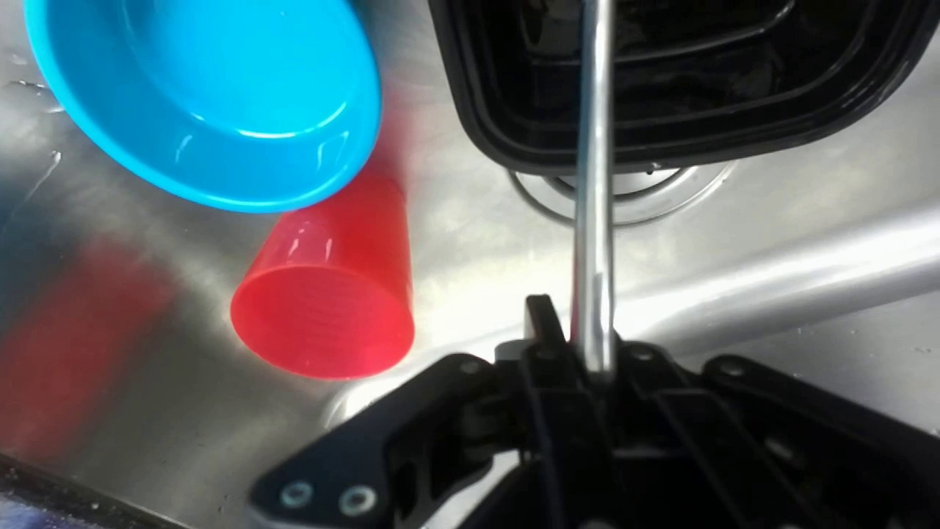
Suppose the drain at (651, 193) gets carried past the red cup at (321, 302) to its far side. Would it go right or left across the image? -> Left.
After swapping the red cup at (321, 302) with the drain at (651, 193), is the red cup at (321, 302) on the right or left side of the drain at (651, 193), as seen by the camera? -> Right.
